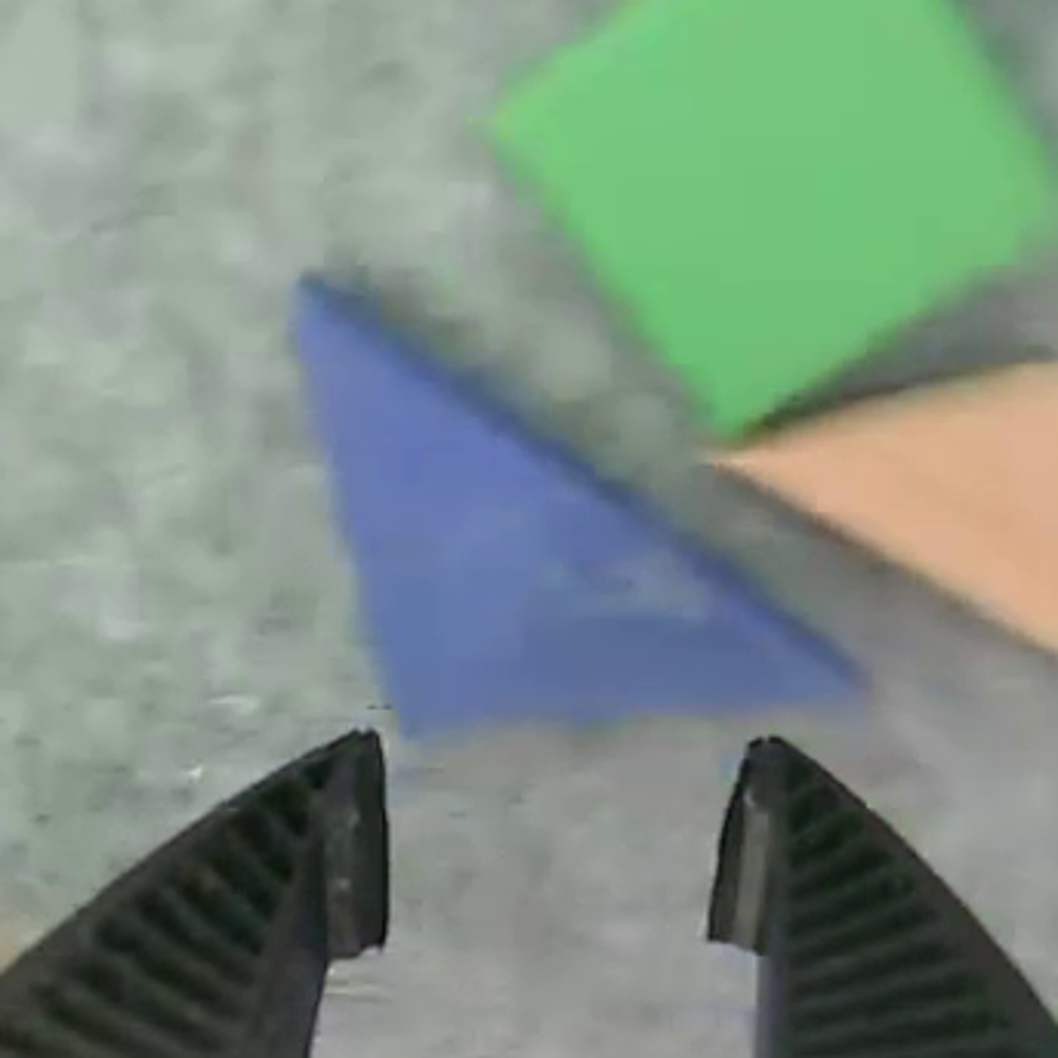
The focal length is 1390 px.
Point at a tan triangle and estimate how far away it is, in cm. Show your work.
Location: (982, 504)
Endpoints: (921, 578), (1044, 360)
Apparent size = sqrt((1044 - 921)**2 + (578 - 360)**2) = 250 px
Actual size ~ 2.3 cm
Distance from the camera = focal length * actual size / apparent size = 1390 * 2.3 / 250 = 12.8 cm
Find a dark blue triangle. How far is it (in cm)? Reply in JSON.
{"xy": [519, 566], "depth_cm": 14.2}
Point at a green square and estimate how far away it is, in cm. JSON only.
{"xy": [781, 131], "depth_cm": 11.8}
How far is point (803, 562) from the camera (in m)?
0.144
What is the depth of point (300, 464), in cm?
14.3
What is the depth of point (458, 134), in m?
0.127
